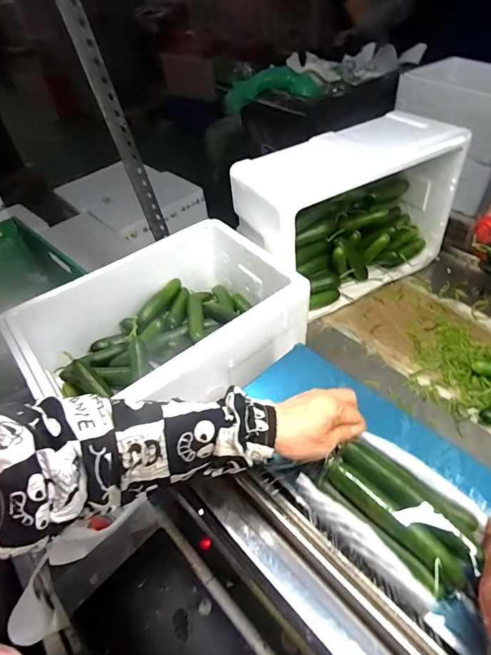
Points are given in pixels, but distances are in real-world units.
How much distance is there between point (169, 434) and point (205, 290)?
559mm

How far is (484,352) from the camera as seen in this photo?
78.1cm

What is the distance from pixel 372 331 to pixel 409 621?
56.4cm

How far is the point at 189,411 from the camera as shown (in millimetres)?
395

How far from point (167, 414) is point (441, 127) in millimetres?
779

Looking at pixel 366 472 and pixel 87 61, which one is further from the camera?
pixel 87 61

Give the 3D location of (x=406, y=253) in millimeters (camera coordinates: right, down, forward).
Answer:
(382, -174, 949)

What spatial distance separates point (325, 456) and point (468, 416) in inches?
16.31

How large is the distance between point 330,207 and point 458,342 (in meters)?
0.375

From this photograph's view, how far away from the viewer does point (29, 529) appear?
0.297 m

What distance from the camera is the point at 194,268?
0.834m

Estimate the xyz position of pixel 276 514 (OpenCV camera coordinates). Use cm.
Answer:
(3.6, 21.4, 45.3)

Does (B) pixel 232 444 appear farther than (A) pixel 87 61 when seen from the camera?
No

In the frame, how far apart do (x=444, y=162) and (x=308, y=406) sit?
68.6 centimetres

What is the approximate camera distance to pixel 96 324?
29.57 inches

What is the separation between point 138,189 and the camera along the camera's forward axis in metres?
0.782

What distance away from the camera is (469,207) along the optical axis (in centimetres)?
147.9

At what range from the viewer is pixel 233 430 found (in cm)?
38.0

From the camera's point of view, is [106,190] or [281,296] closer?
[281,296]

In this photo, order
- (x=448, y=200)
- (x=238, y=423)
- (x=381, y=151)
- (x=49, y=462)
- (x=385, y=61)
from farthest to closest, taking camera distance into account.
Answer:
(x=385, y=61)
(x=448, y=200)
(x=381, y=151)
(x=238, y=423)
(x=49, y=462)

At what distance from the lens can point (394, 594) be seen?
360 mm

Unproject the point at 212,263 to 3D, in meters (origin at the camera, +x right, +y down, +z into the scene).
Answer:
(-0.070, -0.132, 0.837)

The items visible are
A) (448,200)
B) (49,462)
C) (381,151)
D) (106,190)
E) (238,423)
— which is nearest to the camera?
(49,462)
